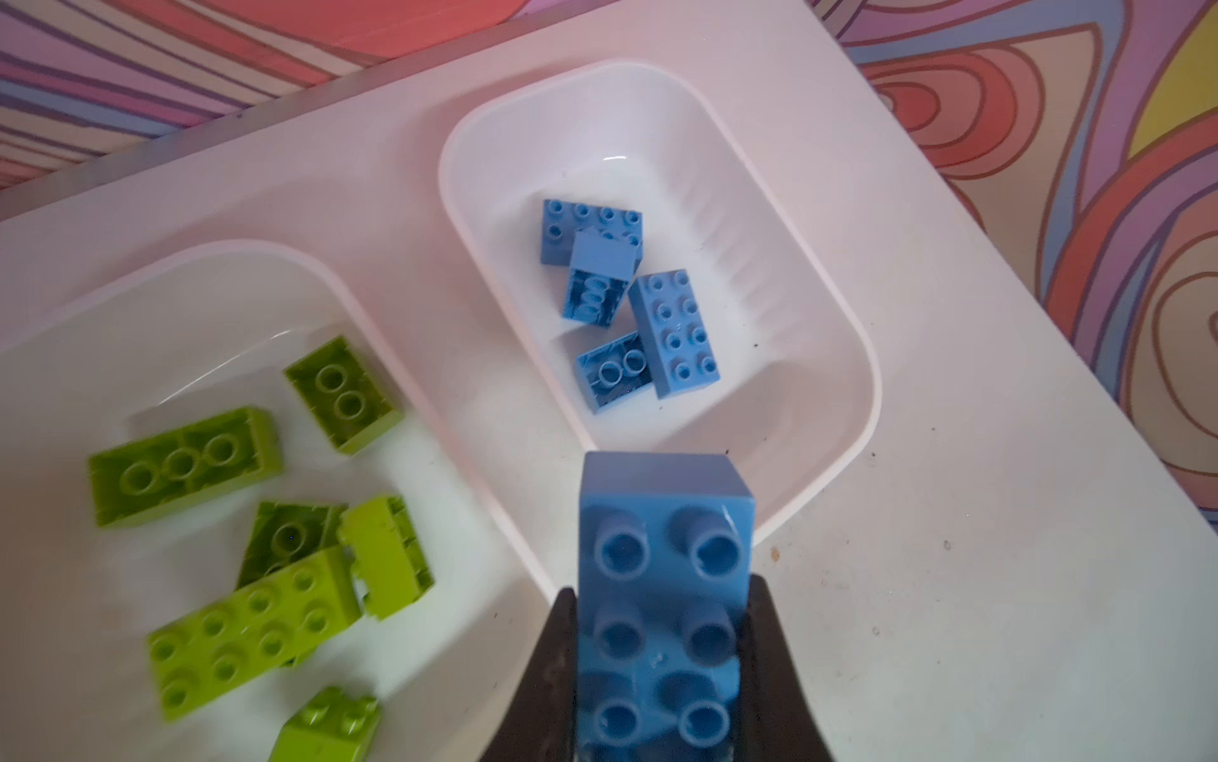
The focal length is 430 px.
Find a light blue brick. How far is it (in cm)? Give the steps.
Location: (666, 308)
Opposite edges: (656, 274), (690, 390)
Apparent span = √((690 - 656)² + (390 - 274)²) = 121 px
Real span ≈ 6.3 cm
Depth = focal length × real span / apparent span = 430 × 6.3 / 121 = 22.4 cm
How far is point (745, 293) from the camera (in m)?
0.288
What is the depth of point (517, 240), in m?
0.274
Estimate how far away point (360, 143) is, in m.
0.275
